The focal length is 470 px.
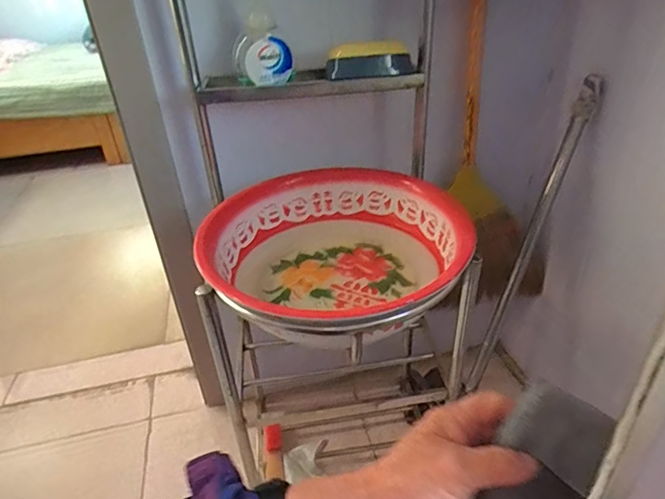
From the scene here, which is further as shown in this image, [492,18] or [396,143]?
[396,143]

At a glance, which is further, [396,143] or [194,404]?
[194,404]

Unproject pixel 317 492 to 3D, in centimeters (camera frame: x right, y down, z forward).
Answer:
(-1.1, 17.6, 33.9)

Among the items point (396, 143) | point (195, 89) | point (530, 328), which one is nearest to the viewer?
point (195, 89)

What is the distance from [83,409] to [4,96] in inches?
69.35

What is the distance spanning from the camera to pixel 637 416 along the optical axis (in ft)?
0.74

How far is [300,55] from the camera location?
81.7 centimetres

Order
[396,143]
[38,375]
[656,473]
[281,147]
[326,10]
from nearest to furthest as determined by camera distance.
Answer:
[656,473] → [326,10] → [281,147] → [396,143] → [38,375]

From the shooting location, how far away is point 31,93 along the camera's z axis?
93.08 inches

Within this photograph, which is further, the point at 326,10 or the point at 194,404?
the point at 194,404

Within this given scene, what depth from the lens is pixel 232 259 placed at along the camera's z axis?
742mm

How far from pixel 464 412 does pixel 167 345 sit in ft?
3.83

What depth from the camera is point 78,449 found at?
3.676 feet

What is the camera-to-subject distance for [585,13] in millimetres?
855

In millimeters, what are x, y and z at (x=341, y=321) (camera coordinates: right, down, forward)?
(10, 82, 534)

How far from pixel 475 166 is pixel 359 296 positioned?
43.6cm

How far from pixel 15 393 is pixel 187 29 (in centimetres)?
115.3

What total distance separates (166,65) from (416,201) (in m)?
0.49

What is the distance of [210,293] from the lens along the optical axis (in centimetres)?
62.0

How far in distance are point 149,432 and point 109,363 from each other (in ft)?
0.96

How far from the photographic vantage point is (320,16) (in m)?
0.81

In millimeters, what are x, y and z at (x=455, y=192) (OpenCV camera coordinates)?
(255, -117, 969)

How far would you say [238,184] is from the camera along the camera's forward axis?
926mm
